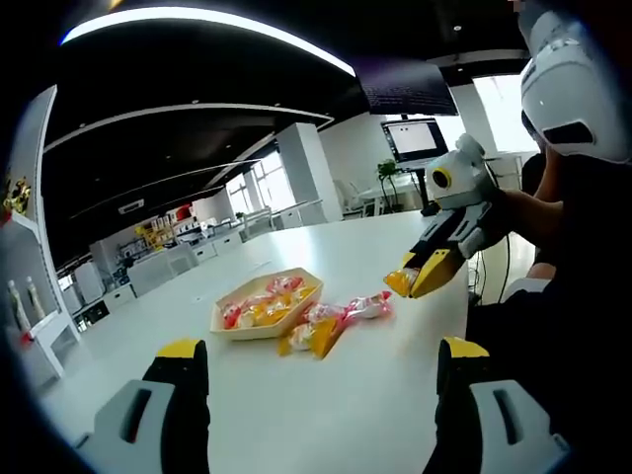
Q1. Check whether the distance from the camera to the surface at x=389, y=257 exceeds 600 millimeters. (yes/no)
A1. No.

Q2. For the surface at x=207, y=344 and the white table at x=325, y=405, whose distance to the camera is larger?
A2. The surface at x=207, y=344.

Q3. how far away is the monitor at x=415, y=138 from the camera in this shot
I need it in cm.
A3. That's 86.5 centimeters.

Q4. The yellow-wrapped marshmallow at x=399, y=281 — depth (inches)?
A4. Maybe 7.6 inches.

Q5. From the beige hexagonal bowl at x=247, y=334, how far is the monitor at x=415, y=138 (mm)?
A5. That's roughly 1040 millimeters.

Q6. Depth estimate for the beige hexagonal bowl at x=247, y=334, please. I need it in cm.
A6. Close to 25.6 centimeters.

